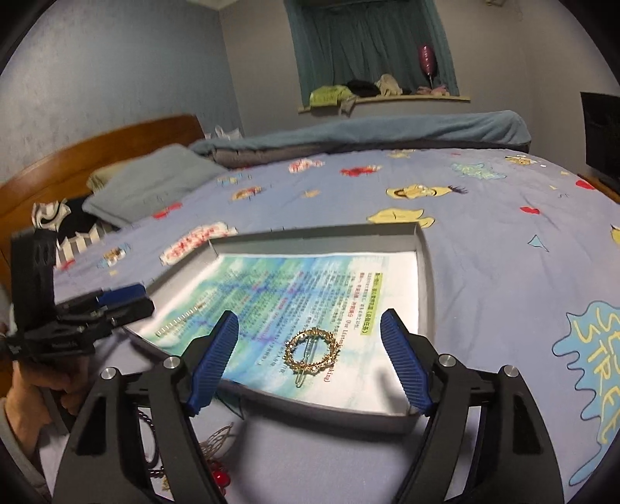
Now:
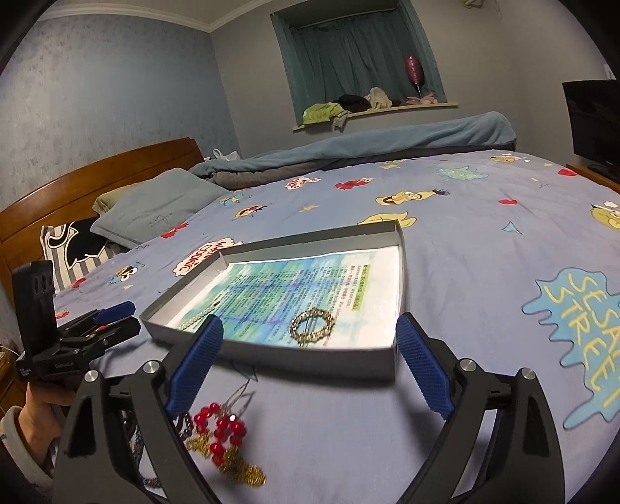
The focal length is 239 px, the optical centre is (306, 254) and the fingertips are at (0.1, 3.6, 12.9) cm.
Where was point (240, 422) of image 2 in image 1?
[223, 470]
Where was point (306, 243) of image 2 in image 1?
[308, 239]
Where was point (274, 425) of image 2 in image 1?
[263, 479]
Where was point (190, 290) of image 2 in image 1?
[174, 284]
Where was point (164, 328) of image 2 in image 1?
[134, 335]
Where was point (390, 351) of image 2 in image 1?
[410, 417]
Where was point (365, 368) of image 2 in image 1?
[376, 424]
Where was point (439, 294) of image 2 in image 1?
[466, 320]
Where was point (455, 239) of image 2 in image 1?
[479, 248]
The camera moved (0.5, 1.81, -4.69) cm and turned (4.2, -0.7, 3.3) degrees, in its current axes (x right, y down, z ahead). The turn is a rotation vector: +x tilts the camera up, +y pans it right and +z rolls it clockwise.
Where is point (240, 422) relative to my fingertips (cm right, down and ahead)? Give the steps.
Match in image 1: (223, 470)
Lens distortion: too large to triangulate
Estimated depth ≈ 12.1 cm
Right of the camera ≈ -4.3 cm
Down from the camera ≈ 10.8 cm
From the fingertips = (right, down, depth) - fingertips = (-4.3, 10.8, 12.1) - (0.1, 3.6, 12.9) = (-4.4, 7.2, -0.8) cm
Between the fingers? no
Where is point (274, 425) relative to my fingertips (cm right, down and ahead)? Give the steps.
Match in image 1: (263, 479)
Lens distortion: too large to triangulate
Estimated depth ≈ 12.2 cm
Right of the camera ≈ -2.1 cm
Down from the camera ≈ 10.9 cm
From the fingertips = (right, down, depth) - fingertips = (-2.1, 10.9, 12.2) - (0.1, 3.6, 12.9) = (-2.2, 7.3, -0.7) cm
Between the fingers? no
